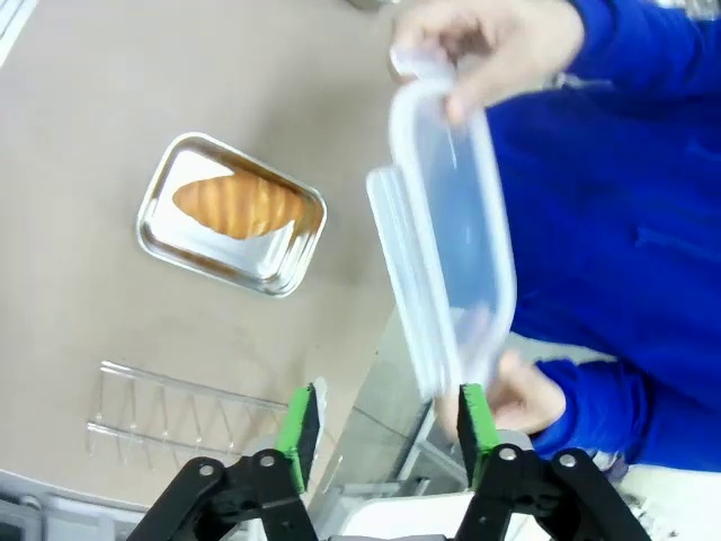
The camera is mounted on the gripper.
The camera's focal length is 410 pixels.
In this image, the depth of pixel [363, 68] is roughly 47.9 centimeters.
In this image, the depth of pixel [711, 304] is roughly 28.9 centimeters.
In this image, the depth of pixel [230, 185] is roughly 40.0 centimeters.
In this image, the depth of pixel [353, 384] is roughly 58.8 centimeters.
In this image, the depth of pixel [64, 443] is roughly 38.7 centimeters.
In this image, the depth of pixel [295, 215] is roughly 46.6 centimeters.
